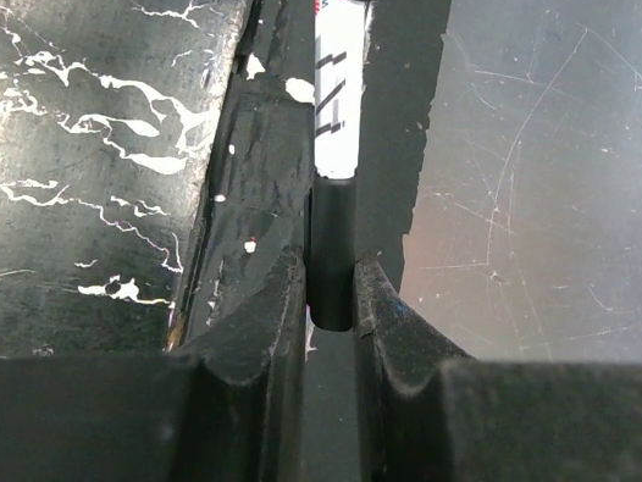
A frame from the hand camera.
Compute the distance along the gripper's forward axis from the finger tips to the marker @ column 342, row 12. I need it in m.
0.012m.
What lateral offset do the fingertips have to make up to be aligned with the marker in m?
0.003m to the right.
